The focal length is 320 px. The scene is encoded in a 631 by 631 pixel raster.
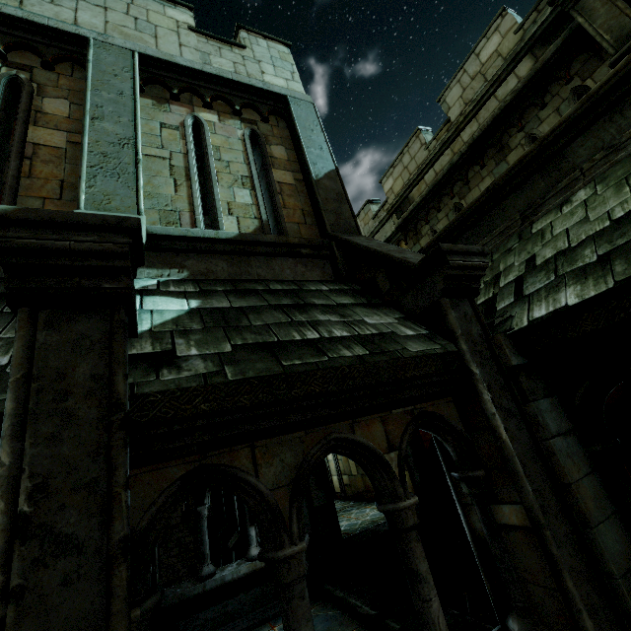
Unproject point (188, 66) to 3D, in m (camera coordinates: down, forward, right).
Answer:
(-4.24, 5.38, -2.16)

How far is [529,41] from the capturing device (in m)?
6.79

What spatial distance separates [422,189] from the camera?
32.0 ft

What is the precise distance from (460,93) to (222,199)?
770 centimetres

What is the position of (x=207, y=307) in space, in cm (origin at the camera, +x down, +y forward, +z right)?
(-8, 305, -104)

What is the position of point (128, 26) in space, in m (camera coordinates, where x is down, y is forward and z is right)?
(-4.86, 5.30, -3.14)

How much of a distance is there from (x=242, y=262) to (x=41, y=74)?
12.8 ft

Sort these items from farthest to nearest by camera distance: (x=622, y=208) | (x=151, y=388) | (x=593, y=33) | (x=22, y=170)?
(x=593, y=33) → (x=22, y=170) → (x=622, y=208) → (x=151, y=388)

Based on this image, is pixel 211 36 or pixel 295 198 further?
pixel 211 36

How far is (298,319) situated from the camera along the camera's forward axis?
10.0ft

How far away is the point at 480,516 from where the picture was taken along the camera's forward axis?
9.34 feet

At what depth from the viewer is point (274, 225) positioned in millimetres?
5039

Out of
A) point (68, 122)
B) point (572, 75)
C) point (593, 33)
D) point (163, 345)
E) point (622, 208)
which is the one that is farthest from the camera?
point (572, 75)

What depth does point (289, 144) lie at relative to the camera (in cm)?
594

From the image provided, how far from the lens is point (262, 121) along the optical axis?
19.4ft

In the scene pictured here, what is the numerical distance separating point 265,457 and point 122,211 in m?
3.27

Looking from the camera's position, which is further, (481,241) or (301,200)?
(301,200)

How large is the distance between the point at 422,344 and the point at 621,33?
723 cm

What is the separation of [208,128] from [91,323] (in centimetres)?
464

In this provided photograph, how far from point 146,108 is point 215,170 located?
1.46 meters

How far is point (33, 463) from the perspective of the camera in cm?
147

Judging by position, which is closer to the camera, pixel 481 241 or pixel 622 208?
pixel 622 208

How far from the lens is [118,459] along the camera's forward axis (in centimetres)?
157
